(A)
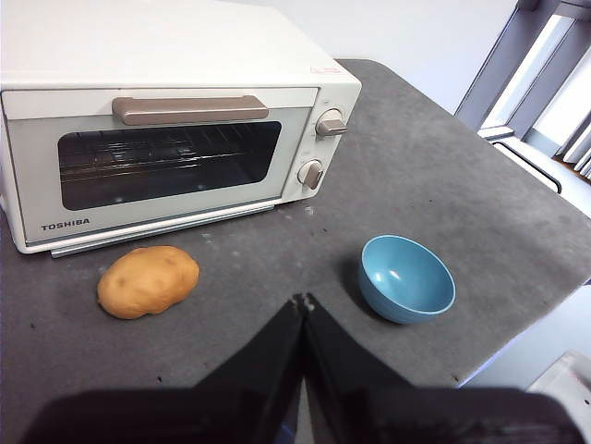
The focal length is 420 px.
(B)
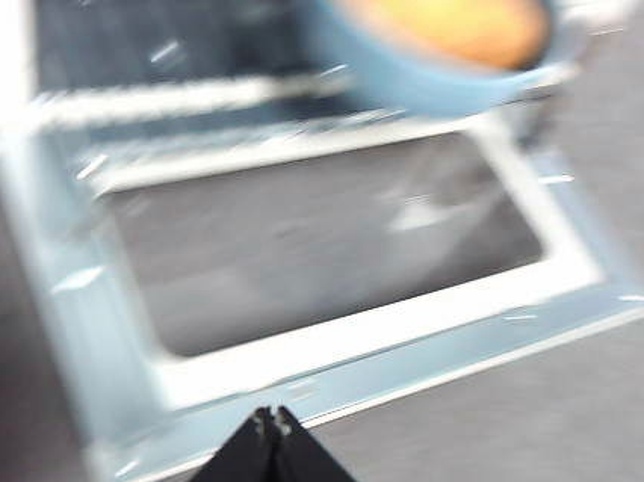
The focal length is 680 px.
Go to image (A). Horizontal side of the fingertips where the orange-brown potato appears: left
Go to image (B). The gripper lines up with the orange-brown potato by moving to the right.
